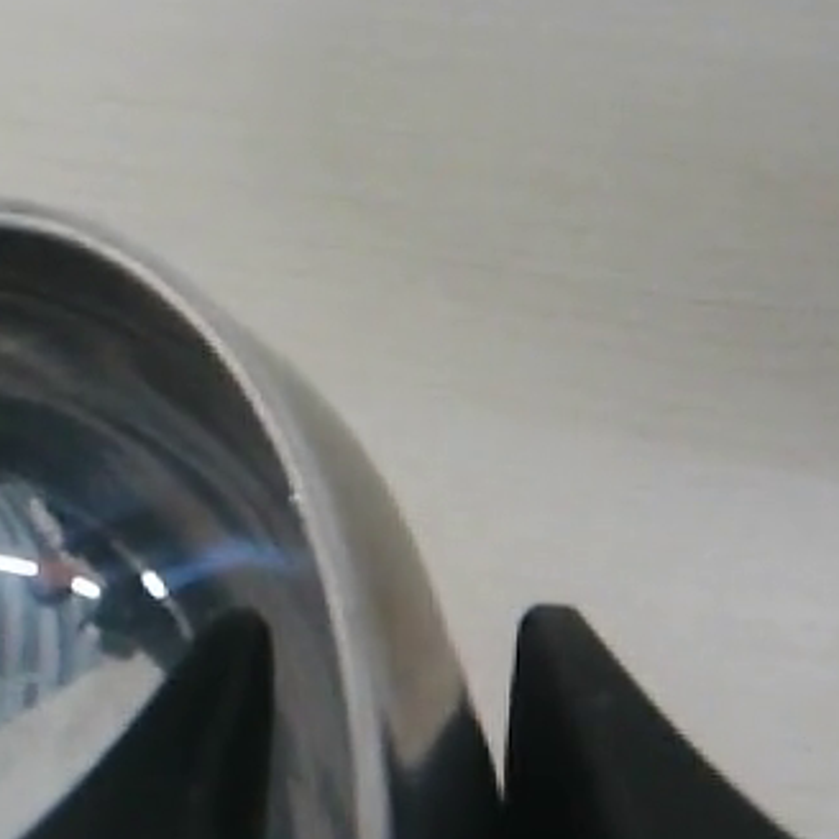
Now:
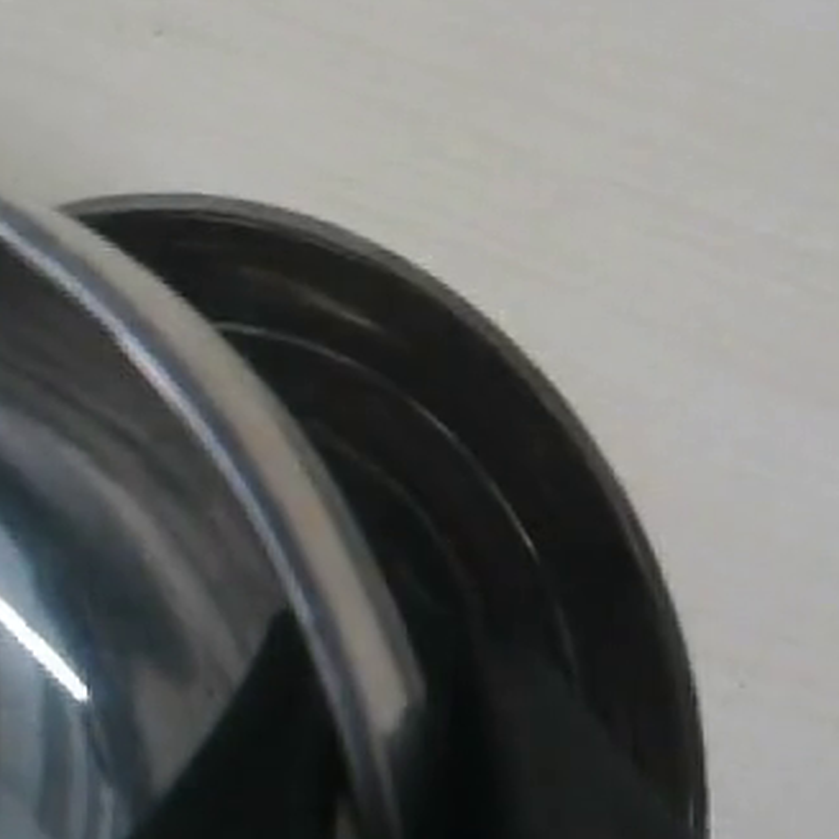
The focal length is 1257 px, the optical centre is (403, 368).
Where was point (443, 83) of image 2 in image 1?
[239, 179]
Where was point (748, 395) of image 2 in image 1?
[616, 438]
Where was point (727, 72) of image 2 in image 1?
[533, 118]
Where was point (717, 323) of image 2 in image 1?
[568, 368]
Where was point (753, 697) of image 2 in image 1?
hidden
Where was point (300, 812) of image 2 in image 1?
on the gripper
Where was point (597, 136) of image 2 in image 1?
[408, 203]
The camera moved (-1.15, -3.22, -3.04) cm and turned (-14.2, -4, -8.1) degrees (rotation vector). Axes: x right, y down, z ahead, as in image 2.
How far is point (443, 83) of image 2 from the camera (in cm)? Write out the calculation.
In image 1: (239, 179)
Lens distortion: small
Corrected for the turn = (239, 179) rotated by (14.2, 4, 8.1) degrees = (372, -173)
Parallax in y = -173 - 83 = -256 px
Pixels from centre = -173 - 368 = -541 px
Depth = (focal length × move down - pixels from centre × move ahead) / parallax = (1257 × (-3.22) - (-541) × (-3.04)) / (-256) = (-4047.54 - 1644.64) / (-256) = -5692.18 / (-256) = 22.2 cm
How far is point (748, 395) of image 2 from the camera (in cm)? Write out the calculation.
In image 1: (616, 438)
Lens distortion: small
Corrected for the turn = (616, 438) rotated by (14.2, 4, 8.1) degrees = (721, 160)
Parallax in y = 160 - 395 = -235 px
Pixels from centre = 160 - 368 = -208 px
Depth = (focal length × move down - pixels from centre × move ahead) / parallax = (1257 × (-3.22) - (-208) × (-3.04)) / (-235) = (-4047.54 - 632.32) / (-235) = -4679.86 / (-235) = 19.9 cm
